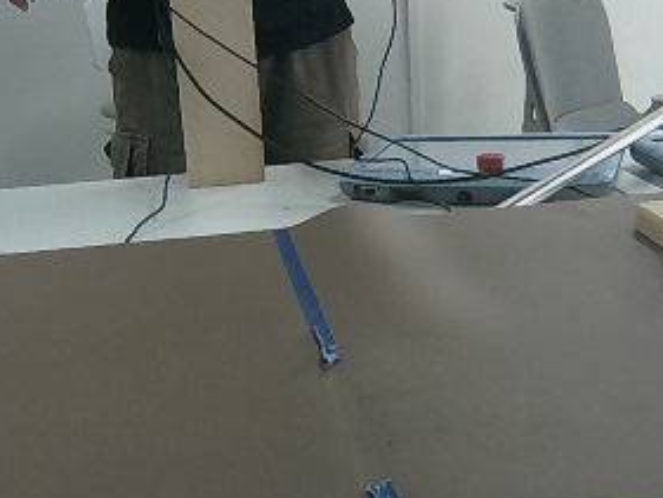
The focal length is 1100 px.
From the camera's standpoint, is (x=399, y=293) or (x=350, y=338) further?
(x=399, y=293)

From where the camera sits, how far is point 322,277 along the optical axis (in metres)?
0.63

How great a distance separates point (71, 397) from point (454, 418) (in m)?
0.17

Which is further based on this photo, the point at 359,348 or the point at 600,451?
the point at 359,348

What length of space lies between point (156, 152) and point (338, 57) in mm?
313

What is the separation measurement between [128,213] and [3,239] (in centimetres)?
14.0

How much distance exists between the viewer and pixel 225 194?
127.5 cm

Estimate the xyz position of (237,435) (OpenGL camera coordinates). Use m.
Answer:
(-0.038, -0.076, -0.441)

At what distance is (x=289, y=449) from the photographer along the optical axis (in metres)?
0.43

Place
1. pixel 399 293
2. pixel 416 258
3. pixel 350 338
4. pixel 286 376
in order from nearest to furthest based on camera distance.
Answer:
1. pixel 286 376
2. pixel 350 338
3. pixel 399 293
4. pixel 416 258

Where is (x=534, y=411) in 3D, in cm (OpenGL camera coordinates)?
(8.3, -6.7, -44.7)

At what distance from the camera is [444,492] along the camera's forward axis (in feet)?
1.28

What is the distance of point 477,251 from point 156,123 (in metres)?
1.01

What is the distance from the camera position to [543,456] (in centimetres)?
41.1

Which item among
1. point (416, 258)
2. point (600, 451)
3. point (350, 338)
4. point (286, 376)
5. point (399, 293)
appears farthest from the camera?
point (416, 258)

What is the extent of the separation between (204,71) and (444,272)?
2.375ft

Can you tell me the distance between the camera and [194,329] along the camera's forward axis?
565mm

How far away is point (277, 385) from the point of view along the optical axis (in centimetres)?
48.9

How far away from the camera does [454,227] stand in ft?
2.34

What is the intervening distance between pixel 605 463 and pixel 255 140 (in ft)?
3.13

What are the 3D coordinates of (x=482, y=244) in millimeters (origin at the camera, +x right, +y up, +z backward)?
(93, 3, -676)

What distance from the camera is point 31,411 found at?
476mm

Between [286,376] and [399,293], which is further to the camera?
[399,293]
